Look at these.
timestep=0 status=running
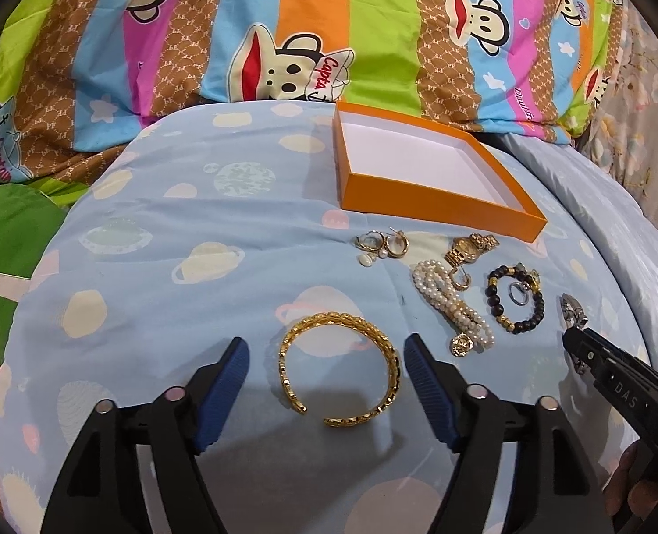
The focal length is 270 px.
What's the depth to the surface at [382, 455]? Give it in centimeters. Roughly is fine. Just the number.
10

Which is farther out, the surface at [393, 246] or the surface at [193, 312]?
surface at [393, 246]

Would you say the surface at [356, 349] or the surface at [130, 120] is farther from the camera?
surface at [130, 120]

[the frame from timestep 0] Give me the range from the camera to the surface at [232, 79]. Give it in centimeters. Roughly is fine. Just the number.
35

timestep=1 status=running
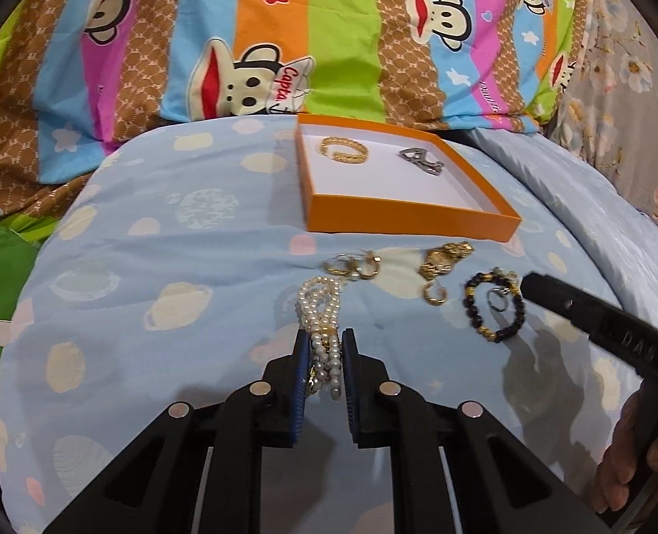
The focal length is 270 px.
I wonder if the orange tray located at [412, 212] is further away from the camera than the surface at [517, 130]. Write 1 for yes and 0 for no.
0

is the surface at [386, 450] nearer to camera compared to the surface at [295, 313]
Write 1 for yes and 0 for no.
1

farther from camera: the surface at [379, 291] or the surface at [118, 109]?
surface at [118, 109]

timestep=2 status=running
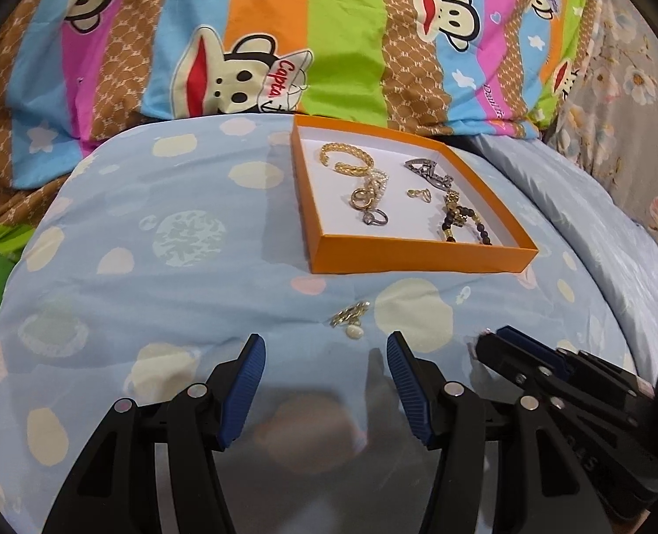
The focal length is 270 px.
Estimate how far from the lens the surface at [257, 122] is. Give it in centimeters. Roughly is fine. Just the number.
30

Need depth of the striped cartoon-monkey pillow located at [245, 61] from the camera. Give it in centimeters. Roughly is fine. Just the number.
30

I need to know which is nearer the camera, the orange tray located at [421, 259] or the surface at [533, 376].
surface at [533, 376]

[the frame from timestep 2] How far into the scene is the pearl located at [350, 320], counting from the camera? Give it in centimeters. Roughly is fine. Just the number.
15

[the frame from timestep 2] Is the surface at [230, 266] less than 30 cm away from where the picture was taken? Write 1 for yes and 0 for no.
1

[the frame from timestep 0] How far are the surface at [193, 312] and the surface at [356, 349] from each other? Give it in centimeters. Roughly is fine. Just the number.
9

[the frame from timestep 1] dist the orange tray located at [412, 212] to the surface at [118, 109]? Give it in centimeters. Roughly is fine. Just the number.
50

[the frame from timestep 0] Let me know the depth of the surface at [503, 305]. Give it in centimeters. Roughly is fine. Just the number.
16

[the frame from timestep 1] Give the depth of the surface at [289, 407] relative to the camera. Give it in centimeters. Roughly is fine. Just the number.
7

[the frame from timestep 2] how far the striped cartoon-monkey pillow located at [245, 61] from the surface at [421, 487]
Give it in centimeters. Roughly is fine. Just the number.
49

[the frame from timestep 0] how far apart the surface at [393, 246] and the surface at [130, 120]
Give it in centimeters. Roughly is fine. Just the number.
51

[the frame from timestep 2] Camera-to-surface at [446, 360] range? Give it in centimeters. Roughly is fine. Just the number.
14

